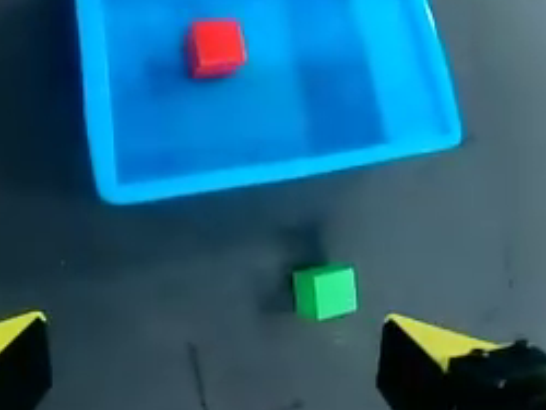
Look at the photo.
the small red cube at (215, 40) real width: 3.6 cm.
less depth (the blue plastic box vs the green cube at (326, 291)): The green cube.
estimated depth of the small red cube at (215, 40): 27.1 cm.
